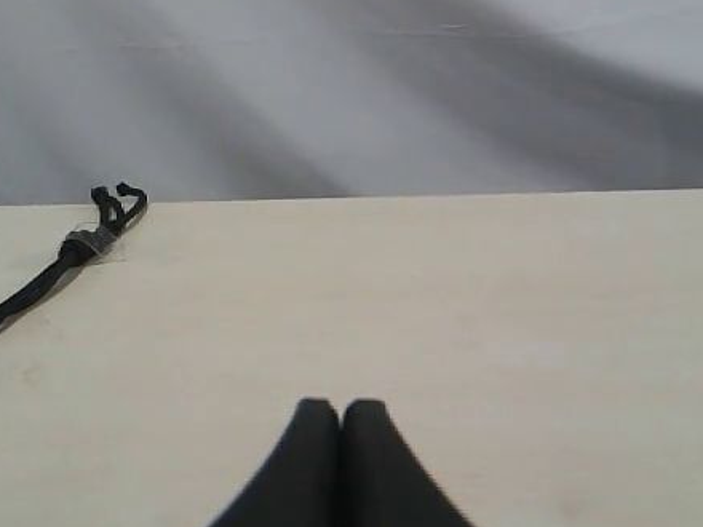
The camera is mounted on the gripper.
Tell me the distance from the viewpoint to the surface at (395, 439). 10.4 centimetres
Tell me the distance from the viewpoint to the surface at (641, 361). 47.7 centimetres
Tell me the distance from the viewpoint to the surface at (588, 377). 46.8 centimetres
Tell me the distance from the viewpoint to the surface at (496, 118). 98.3 centimetres
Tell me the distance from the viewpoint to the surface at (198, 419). 45.2 centimetres
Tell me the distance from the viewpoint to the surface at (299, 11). 94.6 centimetres
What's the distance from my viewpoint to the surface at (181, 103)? 102.6 centimetres
